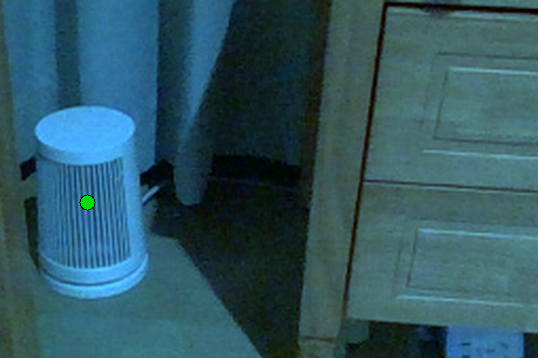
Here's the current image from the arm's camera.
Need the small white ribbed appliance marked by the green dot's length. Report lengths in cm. 21.9
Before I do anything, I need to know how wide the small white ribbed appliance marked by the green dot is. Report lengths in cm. 11.8
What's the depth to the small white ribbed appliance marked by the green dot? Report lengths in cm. 91.4
